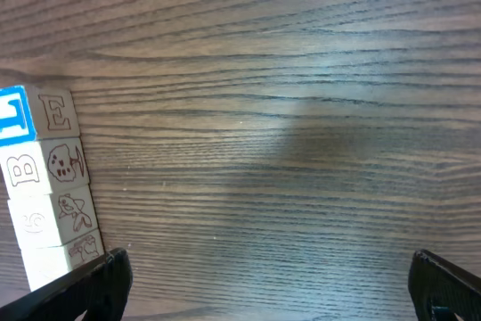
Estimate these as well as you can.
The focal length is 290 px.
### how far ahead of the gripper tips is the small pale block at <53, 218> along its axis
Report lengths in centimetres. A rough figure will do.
About 6 centimetres.

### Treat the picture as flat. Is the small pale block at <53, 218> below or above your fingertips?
In the picture, the small pale block at <53, 218> is above the fingertips.

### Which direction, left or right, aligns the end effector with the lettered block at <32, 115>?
Pretty sure it's left.

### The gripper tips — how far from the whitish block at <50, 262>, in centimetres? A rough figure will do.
Estimated at 15 centimetres.

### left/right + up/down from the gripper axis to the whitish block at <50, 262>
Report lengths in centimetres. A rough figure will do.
Aligning the claw with the whitish block at <50, 262> in the gripper's own frame takes 13 centimetres to the left and 5 centimetres down.

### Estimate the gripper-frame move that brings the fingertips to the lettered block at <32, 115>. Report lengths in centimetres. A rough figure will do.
Using the gripper's own axes, the move from the fingertips to the lettered block at <32, 115> is 13 centimetres to the left, 3 centimetres up and 8 centimetres forward.

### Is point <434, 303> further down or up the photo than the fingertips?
Point <434, 303> is further down in the photo.

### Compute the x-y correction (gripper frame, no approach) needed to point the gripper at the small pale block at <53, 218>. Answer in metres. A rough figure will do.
Move 0.12 metres to the left and 0.03 metres down.

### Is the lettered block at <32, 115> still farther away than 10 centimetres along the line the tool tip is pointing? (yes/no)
No

